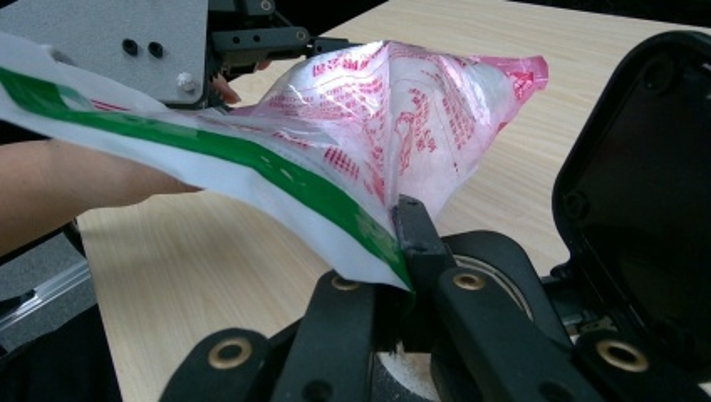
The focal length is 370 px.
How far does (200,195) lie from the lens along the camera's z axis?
0.35 m

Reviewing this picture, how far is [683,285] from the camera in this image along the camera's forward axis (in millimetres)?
93

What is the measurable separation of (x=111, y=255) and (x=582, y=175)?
1.148ft

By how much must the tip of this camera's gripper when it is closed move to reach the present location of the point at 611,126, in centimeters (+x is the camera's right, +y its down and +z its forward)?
(7.2, -3.0, 0.1)

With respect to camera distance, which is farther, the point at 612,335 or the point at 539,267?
the point at 539,267

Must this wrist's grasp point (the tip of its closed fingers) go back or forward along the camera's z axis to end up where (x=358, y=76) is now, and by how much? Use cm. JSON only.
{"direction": "forward", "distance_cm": 5.5}

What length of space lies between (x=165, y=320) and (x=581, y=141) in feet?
0.89

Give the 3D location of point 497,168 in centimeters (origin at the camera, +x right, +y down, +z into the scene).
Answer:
(11.5, -2.6, 29.3)

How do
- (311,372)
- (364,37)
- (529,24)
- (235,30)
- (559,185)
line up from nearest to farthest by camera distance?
(311,372)
(559,185)
(235,30)
(529,24)
(364,37)

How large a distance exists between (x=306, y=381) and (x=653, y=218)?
0.11 metres

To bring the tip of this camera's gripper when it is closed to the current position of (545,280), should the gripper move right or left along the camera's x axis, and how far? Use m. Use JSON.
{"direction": "right", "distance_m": 0.062}

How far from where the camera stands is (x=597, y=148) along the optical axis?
12.0 centimetres

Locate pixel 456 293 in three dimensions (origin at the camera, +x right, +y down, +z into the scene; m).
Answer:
(0.019, 0.017, 0.068)

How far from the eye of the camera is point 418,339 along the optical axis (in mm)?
79

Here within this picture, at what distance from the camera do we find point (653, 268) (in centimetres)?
10.2

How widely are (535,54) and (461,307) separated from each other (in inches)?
16.68

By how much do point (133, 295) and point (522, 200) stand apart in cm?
30.1

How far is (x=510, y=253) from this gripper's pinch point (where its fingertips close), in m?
0.07

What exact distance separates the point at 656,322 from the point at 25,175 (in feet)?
1.02

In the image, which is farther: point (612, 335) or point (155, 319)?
point (155, 319)

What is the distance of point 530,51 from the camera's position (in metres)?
0.41

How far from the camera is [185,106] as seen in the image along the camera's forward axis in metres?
0.12

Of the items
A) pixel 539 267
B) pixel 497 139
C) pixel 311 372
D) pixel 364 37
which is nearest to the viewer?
pixel 311 372

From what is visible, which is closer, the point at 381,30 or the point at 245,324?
the point at 245,324

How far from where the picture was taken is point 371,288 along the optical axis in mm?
72

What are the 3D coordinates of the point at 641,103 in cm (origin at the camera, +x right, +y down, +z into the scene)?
(8.1, -2.8, 10.2)

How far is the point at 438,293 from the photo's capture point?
7.1 centimetres
